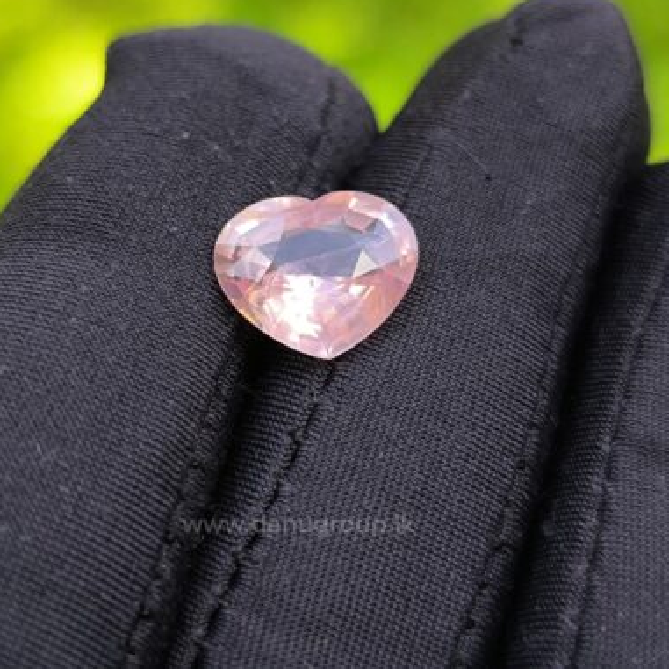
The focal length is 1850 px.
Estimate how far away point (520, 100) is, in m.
0.11
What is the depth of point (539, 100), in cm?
11.2
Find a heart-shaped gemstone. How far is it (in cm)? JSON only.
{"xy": [316, 267], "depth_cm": 10.7}
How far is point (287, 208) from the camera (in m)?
0.11
